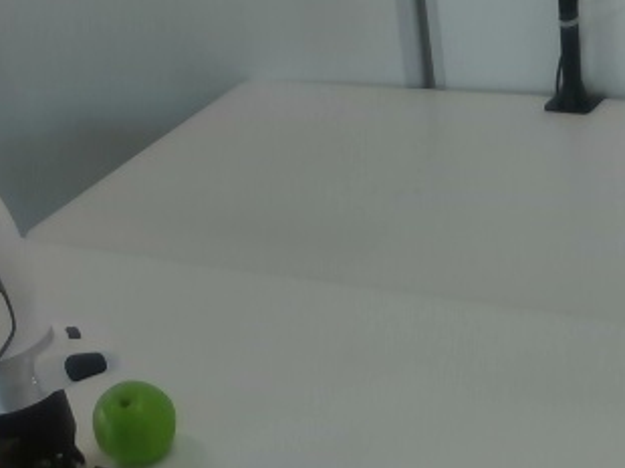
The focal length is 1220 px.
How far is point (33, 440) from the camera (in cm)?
99.5
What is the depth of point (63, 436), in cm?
101.5
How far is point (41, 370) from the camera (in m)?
0.968
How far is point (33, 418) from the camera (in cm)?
98.7
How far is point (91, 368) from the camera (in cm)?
99.3
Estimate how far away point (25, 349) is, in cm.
95.5
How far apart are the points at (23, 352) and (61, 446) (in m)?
0.100
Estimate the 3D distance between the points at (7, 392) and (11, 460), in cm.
7.1
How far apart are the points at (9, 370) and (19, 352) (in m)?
0.016
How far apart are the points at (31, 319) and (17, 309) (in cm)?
1.9
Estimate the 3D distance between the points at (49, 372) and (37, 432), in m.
0.056
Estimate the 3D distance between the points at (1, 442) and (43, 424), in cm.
3.7
